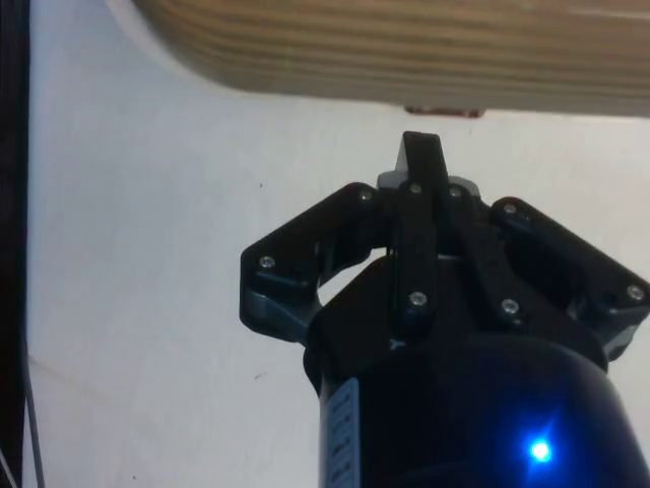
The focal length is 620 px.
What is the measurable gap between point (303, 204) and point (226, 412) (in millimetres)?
264

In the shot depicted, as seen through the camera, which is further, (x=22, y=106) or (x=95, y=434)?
(x=95, y=434)

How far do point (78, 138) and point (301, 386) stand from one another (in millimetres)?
323

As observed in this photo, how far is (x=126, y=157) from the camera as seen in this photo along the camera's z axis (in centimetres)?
49.2

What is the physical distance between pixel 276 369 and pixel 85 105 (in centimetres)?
30.8

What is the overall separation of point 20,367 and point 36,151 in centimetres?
23.7

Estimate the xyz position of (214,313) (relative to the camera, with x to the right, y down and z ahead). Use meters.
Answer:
(-0.106, 0.056, 0.583)

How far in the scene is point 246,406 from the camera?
65.4 cm

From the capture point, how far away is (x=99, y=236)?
0.53m

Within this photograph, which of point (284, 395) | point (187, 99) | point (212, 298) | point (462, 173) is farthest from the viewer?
point (284, 395)

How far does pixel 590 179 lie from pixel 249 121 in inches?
11.26

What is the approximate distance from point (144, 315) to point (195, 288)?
5.9 cm

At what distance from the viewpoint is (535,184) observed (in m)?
0.52

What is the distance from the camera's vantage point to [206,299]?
0.57 metres

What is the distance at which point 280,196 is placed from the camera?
0.52 meters

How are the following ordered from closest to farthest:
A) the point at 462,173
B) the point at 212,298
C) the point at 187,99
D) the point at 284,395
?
1. the point at 187,99
2. the point at 462,173
3. the point at 212,298
4. the point at 284,395

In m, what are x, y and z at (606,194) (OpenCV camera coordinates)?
(0.238, -0.051, 0.529)

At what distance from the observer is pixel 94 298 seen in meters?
0.57

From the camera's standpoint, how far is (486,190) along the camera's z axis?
20.52 inches

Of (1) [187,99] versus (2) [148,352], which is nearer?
(1) [187,99]

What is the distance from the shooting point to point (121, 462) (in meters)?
0.69

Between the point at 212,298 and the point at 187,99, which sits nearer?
the point at 187,99

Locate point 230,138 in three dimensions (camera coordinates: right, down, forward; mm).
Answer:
(-76, -91, 487)
